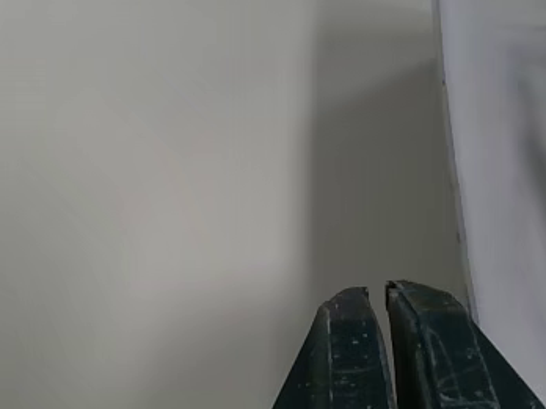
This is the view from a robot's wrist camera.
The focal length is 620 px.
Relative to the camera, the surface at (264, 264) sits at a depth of 0.14m.
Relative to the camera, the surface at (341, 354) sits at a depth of 0.07m.
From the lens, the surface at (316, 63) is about 0.17m away.
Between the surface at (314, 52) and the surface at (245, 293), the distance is 0.07m.
